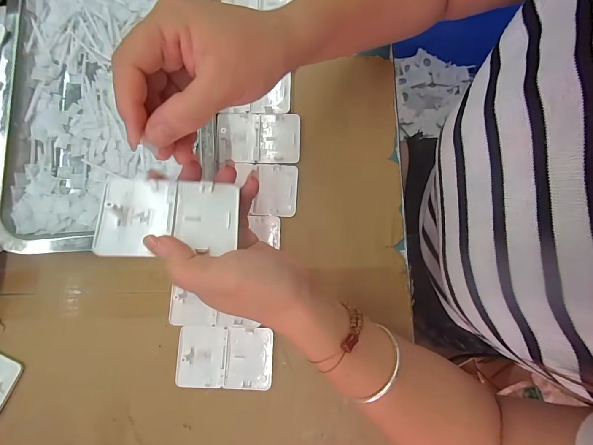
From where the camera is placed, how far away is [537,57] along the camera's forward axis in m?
0.200

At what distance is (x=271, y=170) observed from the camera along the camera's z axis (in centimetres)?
32.3

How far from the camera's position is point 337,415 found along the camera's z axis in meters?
0.286

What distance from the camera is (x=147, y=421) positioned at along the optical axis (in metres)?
0.287

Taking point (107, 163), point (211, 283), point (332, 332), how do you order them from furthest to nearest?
1. point (107, 163)
2. point (332, 332)
3. point (211, 283)

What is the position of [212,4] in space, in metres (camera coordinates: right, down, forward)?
(-0.049, -0.127, 0.186)

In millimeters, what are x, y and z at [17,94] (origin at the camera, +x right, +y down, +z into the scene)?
(-288, -132, 329)

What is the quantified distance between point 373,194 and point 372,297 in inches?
4.02

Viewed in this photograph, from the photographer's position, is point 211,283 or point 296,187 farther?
point 296,187

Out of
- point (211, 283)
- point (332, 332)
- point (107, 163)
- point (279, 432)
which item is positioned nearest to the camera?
point (211, 283)

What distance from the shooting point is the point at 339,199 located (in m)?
0.322

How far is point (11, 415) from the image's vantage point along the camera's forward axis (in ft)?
0.938

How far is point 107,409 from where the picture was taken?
11.40 inches

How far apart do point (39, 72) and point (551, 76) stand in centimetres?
45.7

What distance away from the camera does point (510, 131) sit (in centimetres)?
21.4

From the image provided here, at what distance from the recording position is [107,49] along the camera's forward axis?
344 mm

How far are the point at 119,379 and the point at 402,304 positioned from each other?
272 mm

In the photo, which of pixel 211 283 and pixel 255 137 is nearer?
pixel 211 283

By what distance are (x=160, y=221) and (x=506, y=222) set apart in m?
0.226

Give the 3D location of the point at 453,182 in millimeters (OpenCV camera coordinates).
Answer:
(121, -31, 246)

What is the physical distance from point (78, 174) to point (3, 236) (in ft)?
0.277

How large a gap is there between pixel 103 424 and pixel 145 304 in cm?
10.9

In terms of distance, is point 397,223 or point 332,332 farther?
point 397,223
